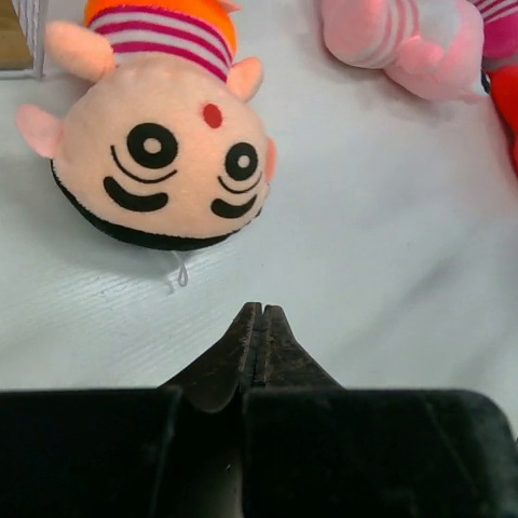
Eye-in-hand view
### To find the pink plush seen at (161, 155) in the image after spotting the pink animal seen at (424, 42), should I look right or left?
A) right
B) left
B)

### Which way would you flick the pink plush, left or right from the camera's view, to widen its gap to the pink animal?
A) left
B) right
A)

